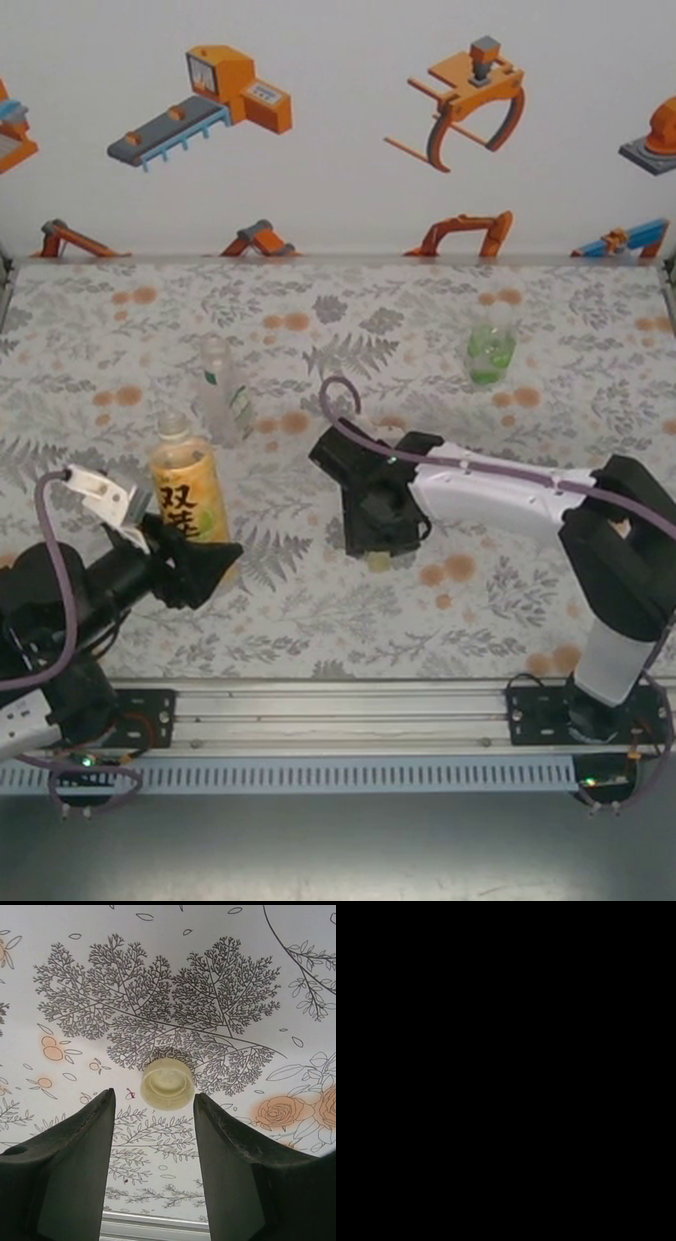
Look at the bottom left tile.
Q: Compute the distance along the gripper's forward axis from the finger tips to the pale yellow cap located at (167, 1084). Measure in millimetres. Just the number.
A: 17
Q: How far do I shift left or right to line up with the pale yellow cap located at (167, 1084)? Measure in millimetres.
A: 7 to the right
